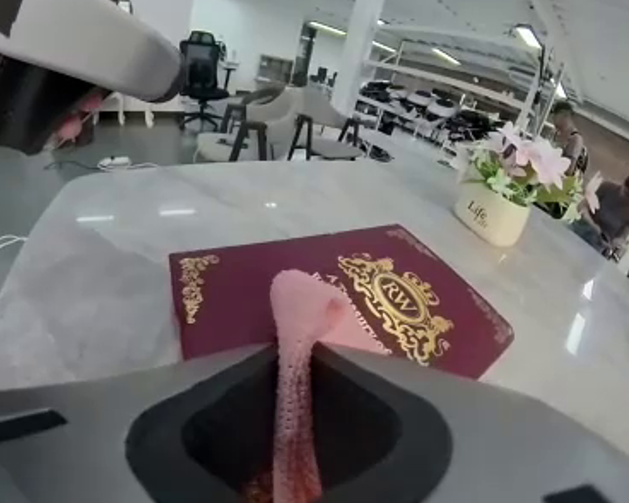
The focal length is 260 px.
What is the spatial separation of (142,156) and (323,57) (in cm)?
431.0

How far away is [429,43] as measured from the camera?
223.5 cm

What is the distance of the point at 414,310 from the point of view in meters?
0.176

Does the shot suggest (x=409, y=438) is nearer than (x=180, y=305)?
Yes

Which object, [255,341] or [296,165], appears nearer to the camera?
[255,341]

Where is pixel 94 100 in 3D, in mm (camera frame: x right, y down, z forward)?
(-104, -68, 84)

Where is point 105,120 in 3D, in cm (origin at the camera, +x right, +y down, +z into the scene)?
(-254.0, -151.4, 230.2)

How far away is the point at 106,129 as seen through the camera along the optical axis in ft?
6.952

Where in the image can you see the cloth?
(303, 296)

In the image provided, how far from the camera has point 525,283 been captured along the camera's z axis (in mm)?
329

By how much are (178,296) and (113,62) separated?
0.118 m

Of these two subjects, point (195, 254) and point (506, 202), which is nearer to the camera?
point (195, 254)

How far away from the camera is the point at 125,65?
6.0 cm

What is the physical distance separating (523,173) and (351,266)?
322 millimetres

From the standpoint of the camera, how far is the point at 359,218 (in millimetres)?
353

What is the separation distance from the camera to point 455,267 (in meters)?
0.315

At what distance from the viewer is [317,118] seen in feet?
5.382

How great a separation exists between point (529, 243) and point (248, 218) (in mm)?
539
